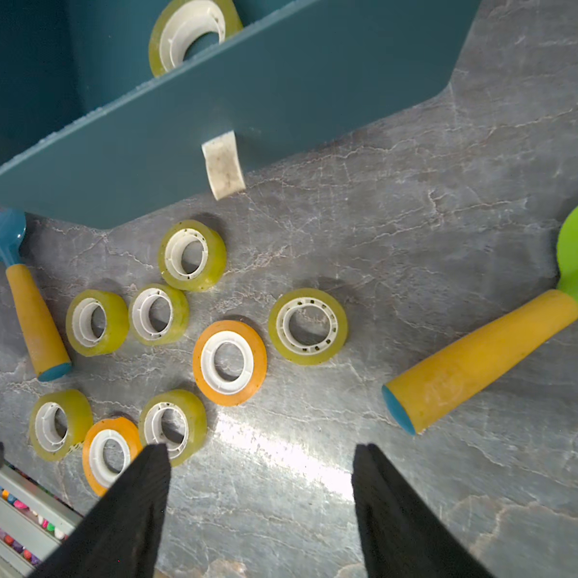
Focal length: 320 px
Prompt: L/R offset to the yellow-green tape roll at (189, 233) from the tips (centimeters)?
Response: 5.1 cm to the left to line up with the yellow-green tape roll at (189, 233).

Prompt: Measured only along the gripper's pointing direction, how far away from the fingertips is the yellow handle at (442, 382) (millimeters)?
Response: The yellow handle at (442, 382): 59 mm.

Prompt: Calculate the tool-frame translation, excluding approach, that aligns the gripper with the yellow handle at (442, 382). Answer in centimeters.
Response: In the end effector's frame, pointing the fingers straight at the yellow handle at (442, 382) calls for a shift of 8.9 cm to the right and 2.3 cm down.

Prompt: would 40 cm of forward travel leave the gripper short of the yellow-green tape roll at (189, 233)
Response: Nope

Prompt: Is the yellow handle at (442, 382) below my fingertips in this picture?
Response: Nope.

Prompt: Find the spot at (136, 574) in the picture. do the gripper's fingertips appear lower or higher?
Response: The gripper's fingertips are higher in the picture.

